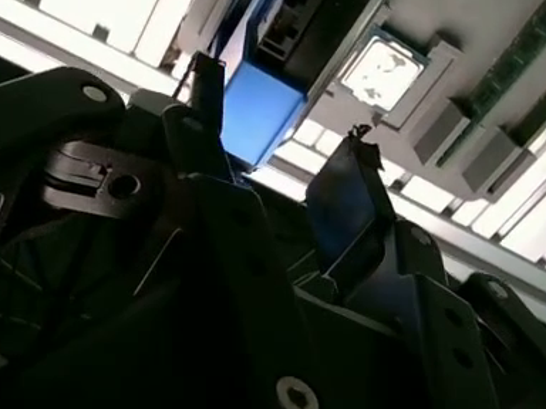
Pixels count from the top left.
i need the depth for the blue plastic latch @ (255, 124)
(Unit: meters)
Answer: 0.156 m.
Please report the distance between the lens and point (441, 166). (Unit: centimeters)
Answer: 30.8 cm.
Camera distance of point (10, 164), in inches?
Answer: 3.2 in.
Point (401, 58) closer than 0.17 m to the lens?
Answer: No.
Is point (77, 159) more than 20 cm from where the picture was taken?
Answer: No.
